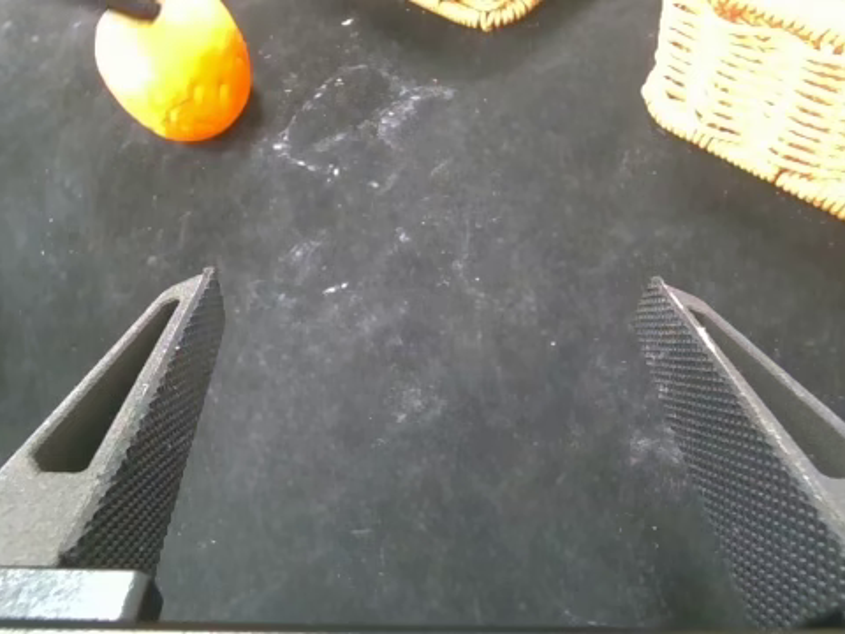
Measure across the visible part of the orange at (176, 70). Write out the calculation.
Actual size ≈ 7.4 cm
Endpoints: (99, 70), (250, 70)
Apparent size = 250 - 99 = 151 px
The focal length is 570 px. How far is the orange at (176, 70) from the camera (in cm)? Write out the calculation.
Distance = focal length × actual size / apparent size = 570 × 7.4 / 151 = 27.9 cm
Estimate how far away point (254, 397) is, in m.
0.23
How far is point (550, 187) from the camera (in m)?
0.24
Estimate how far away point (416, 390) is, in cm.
21.5
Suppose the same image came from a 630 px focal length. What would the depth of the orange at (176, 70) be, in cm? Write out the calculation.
Distance = focal length × actual size / apparent size = 630 × 7.4 / 151 = 30.9 cm
